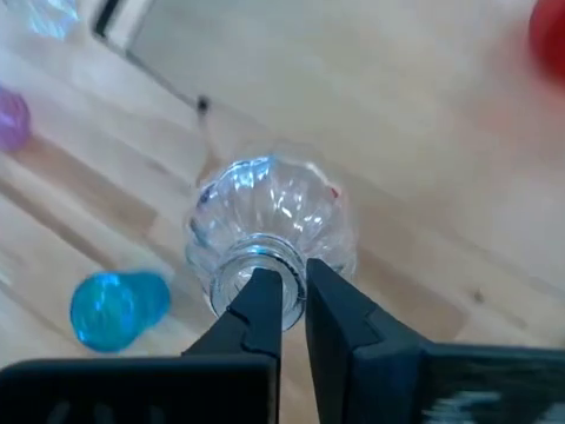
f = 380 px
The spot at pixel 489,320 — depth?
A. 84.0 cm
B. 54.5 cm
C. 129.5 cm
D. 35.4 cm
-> D
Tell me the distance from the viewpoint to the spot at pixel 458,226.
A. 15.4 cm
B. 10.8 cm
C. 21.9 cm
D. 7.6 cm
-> C
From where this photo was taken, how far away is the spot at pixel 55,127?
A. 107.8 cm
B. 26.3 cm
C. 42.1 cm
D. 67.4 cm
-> C
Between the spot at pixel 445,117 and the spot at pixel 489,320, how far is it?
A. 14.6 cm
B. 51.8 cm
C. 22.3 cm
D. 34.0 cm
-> C
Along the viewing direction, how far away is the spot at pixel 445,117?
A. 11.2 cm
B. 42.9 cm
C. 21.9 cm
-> C
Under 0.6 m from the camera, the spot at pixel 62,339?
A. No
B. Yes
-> B
